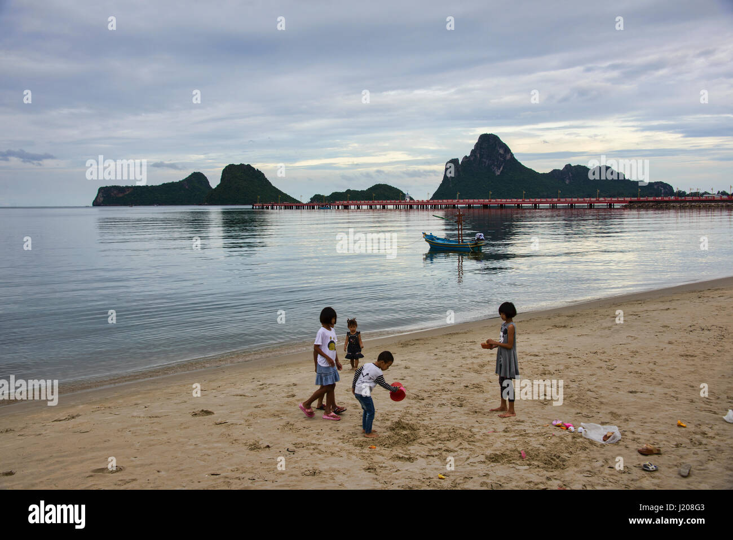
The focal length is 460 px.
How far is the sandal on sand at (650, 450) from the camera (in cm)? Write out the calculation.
Edges: (637, 450), (660, 449)
Physical size ~ 33.9 cm
Apparent size = sqrt((660 - 637)**2 + (450 - 449)**2) = 23 px
Depth = focal length * physical size / apparent size = 460 * 33.9 / 23 = 678.0 cm
